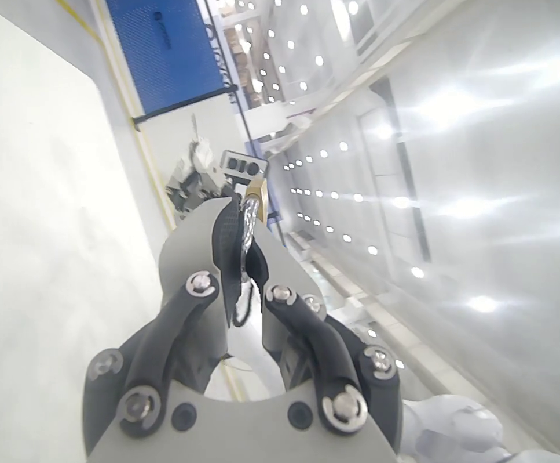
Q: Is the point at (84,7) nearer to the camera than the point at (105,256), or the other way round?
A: point at (105,256)
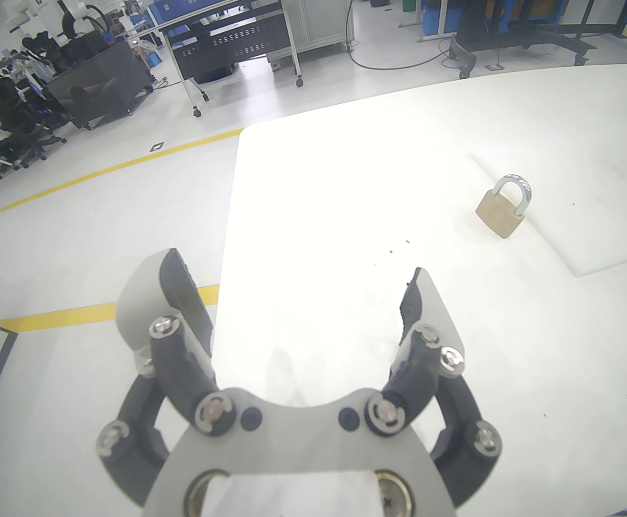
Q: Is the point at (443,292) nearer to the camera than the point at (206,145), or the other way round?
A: point at (443,292)
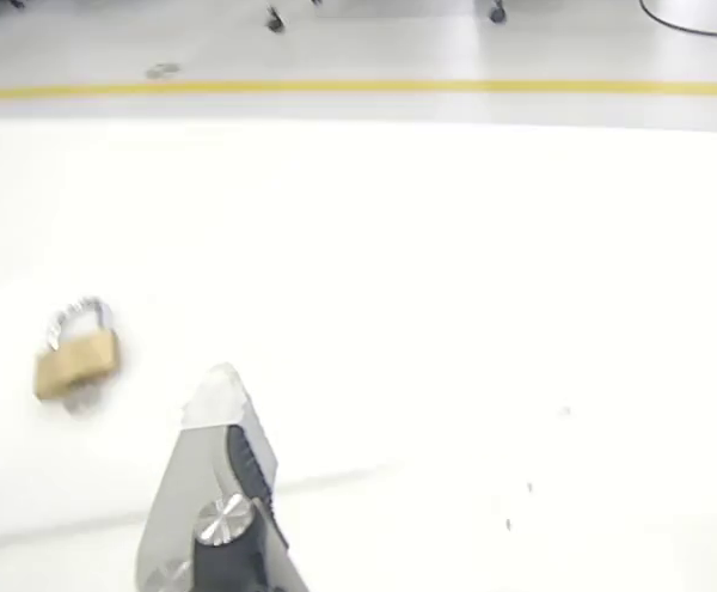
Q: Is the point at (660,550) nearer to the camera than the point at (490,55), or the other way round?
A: point at (660,550)
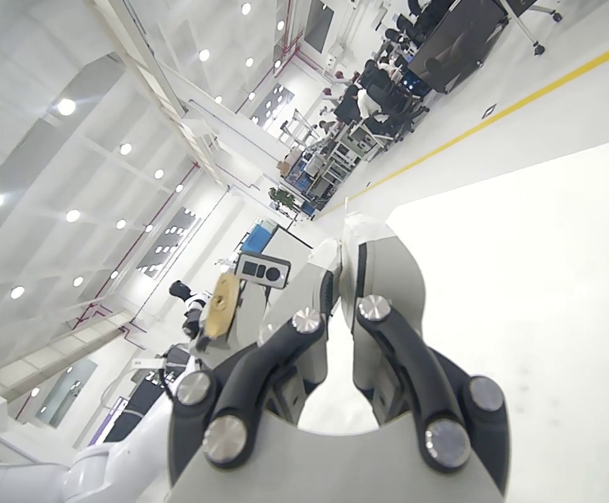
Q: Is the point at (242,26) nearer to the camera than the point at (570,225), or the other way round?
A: point at (570,225)
